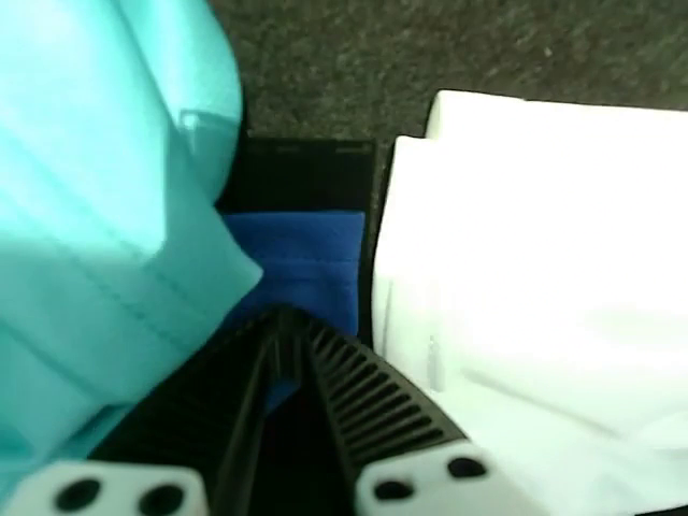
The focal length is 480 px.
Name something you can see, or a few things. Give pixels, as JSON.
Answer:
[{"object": "blue shirt", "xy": [303, 258]}]

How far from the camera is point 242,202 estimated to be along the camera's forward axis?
0.14 meters

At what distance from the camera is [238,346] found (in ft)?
0.37

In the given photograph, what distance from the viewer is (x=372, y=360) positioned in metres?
0.11

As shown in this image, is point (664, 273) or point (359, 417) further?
point (664, 273)

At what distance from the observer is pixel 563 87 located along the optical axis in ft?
0.44

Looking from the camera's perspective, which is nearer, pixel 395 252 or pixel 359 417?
pixel 359 417

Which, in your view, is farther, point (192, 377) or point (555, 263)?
point (555, 263)

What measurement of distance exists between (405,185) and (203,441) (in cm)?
8.3

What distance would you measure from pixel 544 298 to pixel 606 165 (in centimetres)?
4.0

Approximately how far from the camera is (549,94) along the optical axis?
0.438ft

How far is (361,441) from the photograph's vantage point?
0.09 m

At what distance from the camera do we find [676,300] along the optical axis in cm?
14.0

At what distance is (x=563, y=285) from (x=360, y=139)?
0.07 metres

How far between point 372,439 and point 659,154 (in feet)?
0.37

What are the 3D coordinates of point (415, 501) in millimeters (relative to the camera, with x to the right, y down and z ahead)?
(11, 36, 72)

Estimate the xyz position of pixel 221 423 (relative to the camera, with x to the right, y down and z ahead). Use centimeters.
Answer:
(-2.2, 3.1, 9.0)

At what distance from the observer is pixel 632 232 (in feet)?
0.45
